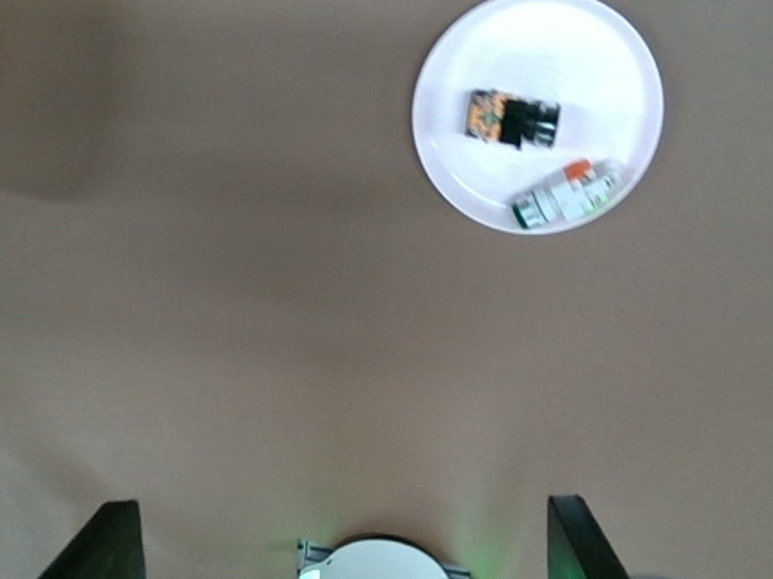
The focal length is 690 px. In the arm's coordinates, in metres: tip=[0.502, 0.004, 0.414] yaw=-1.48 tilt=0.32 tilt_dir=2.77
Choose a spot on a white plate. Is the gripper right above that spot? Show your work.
White plate: at (537, 43)
Spot straight below the gripper: (447, 133)
Error right in the picture ≈ 0.066 m
Error up in the picture ≈ 0.069 m
Picture right, in the arm's axes = (cos(yaw), sin(yaw)) = (cos(-1.48), sin(-1.48)) = (0.091, -0.996)
Picture up, in the arm's axes = (-sin(yaw), cos(yaw)) = (0.996, 0.091)
Move = error right × picture right + error up × picture up = 0.066 × (0.091, -0.996) + 0.069 × (0.996, 0.091) = (0.075, -0.059) m
Goal = tip + move = (0.502, 0.004) + (0.075, -0.059) = (0.577, -0.055) m
Distance to move = √(0.075² + (-0.059)²) = 0.095 m
Lined up (within 0.02 m)? 0.095 ≥ 0.02, so no
